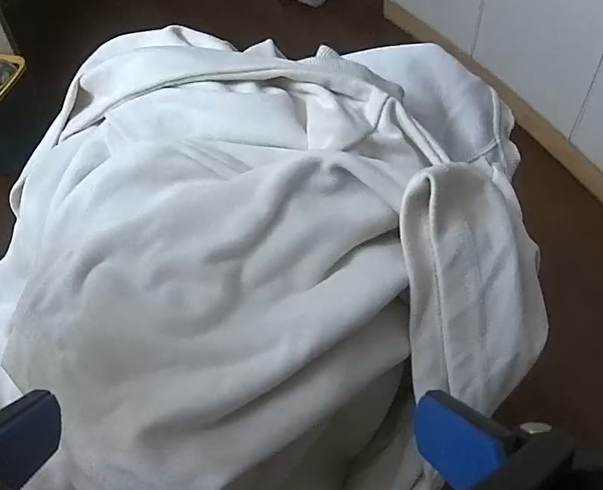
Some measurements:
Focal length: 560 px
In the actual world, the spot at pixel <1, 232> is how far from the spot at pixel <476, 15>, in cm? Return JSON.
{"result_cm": 140.5}
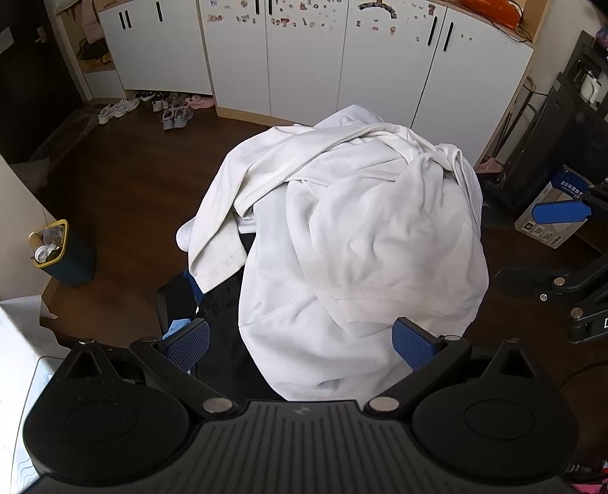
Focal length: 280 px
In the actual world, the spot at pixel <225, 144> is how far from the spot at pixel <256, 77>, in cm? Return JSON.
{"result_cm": 43.6}
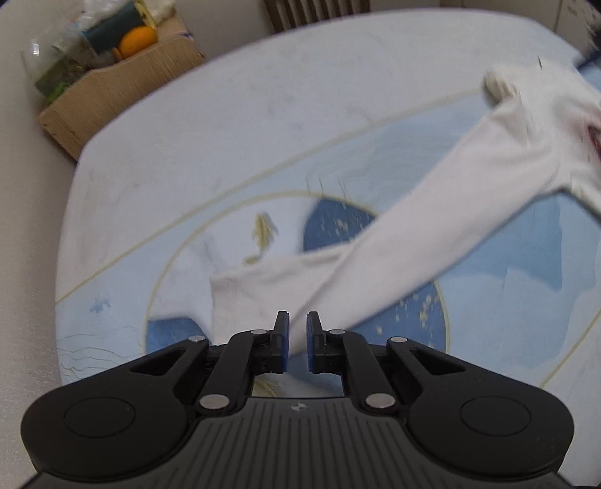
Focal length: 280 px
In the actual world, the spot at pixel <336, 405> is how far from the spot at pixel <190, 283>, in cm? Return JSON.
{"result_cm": 19.6}
